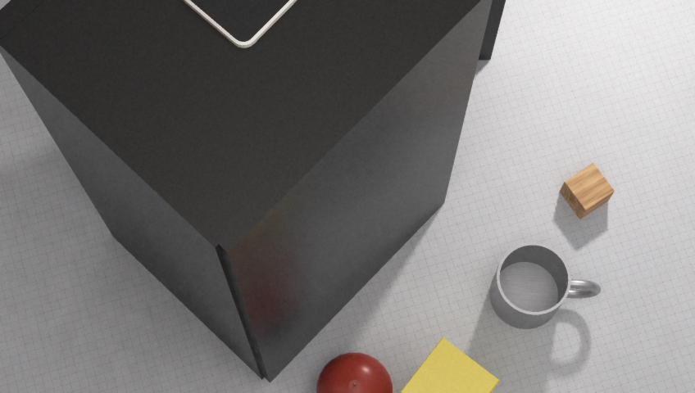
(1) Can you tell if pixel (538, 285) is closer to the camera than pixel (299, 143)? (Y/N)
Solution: N
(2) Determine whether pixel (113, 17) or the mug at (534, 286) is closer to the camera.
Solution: pixel (113, 17)
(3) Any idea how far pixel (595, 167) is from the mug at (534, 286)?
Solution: 0.15 m
